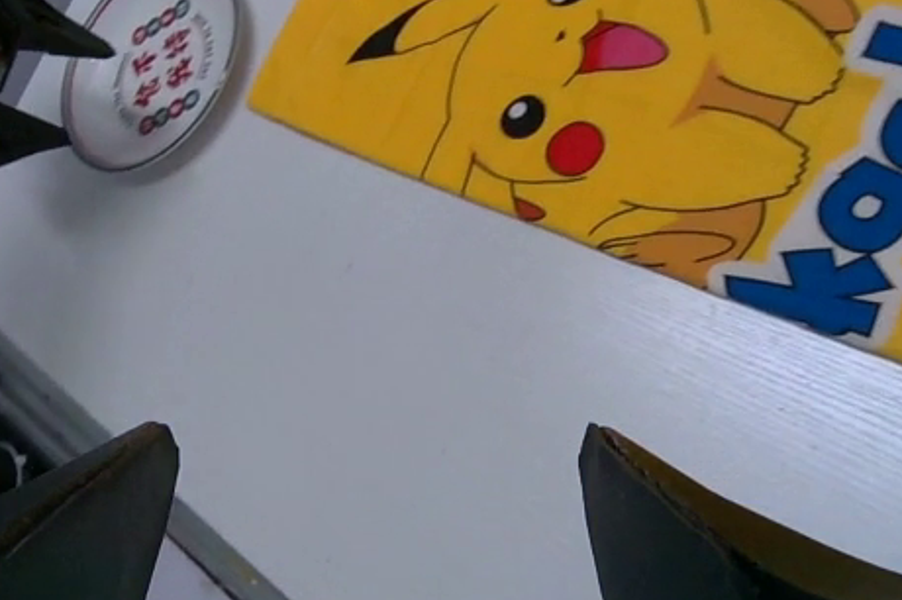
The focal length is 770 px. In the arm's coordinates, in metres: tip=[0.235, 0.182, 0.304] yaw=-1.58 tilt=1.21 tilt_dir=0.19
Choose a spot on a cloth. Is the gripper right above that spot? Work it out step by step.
Cloth: at (751, 83)
Where the gripper would land: (655, 524)
Error right in the image: about 0.073 m
Error up in the image: about 0.236 m
Image right, in the arm's axes = (cos(yaw), sin(yaw)) = (cos(-1.58), sin(-1.58)) = (-0.009, -1.000)
Image up, in the arm's axes = (-sin(yaw), cos(yaw)) = (1.000, -0.009)
Move = error right * image right + error up * image up = 0.073 * (-0.009, -1.000) + 0.236 * (1.000, -0.009) = (0.235, -0.075) m
Goal = tip + move = (0.235, 0.182) + (0.235, -0.075) = (0.470, 0.107) m
Length of the move = sqrt(0.235^2 + (-0.075)^2) = 0.247 m
Lined up (within 0.02 m)? 0.247 >= 0.02, so no
